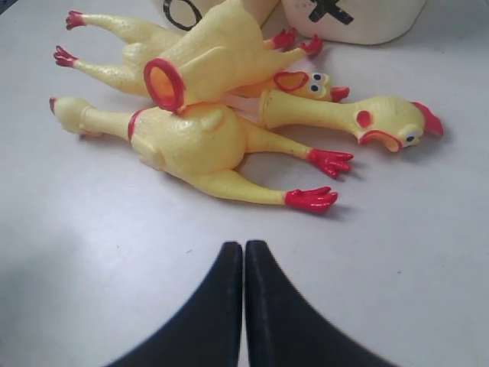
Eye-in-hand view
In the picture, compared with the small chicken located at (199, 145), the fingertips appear lower.
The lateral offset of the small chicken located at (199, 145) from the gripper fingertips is 3.6 cm left.
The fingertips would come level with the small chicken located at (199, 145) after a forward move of 22.0 cm.
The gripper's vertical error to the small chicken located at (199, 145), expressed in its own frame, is 2.7 cm down.
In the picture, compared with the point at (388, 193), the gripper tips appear lower.
